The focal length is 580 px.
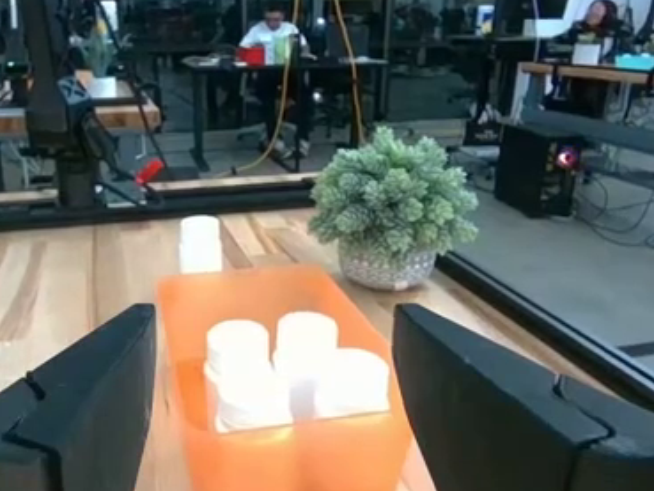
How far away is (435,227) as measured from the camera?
51.3 cm

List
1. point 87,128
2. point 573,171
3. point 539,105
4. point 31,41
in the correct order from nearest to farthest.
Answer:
point 31,41, point 87,128, point 573,171, point 539,105

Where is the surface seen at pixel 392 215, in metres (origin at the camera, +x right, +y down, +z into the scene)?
(0.053, -0.026, 0.509)

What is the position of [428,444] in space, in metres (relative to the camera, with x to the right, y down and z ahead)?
(0.016, 0.032, 0.098)

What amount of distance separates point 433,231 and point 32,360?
0.35m

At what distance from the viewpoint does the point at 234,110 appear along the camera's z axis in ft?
13.59

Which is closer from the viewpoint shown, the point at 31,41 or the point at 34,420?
the point at 34,420

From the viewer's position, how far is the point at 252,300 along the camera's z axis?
447 millimetres

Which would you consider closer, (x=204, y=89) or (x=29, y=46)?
(x=29, y=46)

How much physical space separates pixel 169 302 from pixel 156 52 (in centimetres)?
393.7

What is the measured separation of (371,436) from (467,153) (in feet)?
14.37

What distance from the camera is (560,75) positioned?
137.47 inches

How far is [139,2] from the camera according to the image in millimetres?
3793

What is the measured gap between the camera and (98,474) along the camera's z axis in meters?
0.07

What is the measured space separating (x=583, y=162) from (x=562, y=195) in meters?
0.23

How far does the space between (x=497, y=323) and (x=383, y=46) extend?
417.1cm

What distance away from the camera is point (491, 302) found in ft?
1.84

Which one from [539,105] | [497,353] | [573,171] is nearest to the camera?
[497,353]

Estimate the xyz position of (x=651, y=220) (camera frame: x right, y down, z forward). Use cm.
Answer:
(187.1, -14.8, 371.5)

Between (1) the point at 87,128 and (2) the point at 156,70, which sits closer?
(1) the point at 87,128

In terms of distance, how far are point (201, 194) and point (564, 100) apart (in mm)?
3569

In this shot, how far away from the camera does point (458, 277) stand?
0.60 m

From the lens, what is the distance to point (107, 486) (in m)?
0.07
